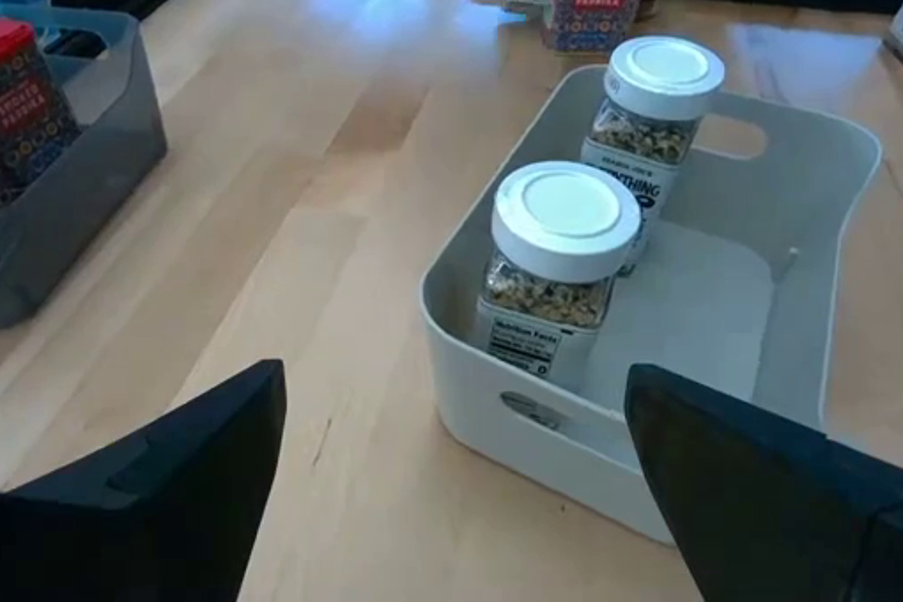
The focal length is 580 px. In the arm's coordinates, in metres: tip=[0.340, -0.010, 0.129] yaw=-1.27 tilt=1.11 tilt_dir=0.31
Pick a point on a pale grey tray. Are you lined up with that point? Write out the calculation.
Pale grey tray: at (810, 195)
Spot straight below the gripper: (426, 599)
Error right in the picture ~ 0.189 m
Error up in the picture ~ 0.160 m
Picture right, in the arm's axes = (cos(yaw), sin(yaw)) = (cos(-1.27), sin(-1.27)) = (0.296, -0.955)
Picture up, in the arm's axes = (-sin(yaw), cos(yaw)) = (0.955, 0.296)
Move = error right * picture right + error up * picture up = 0.189 * (0.296, -0.955) + 0.160 * (0.955, 0.296) = (0.209, -0.133) m
Goal = tip + move = (0.340, -0.010) + (0.209, -0.133) = (0.549, -0.143) m
Length of the move = sqrt(0.209**2 + (-0.133)**2) = 0.248 m
Lined up (within 0.02 m)? 0.248 >= 0.02, so no
